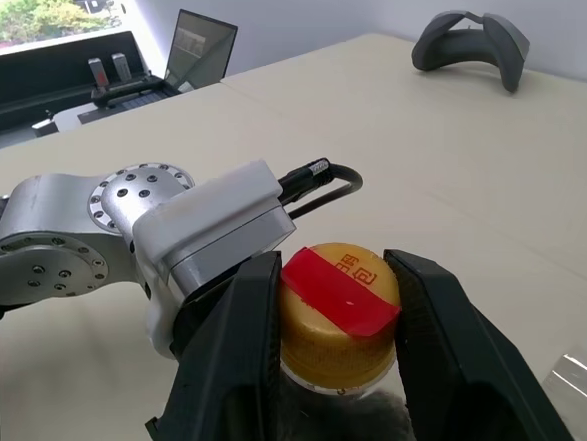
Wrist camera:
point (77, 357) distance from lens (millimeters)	276
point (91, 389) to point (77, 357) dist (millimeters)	31
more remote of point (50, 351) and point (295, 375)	point (50, 351)
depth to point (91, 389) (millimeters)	257
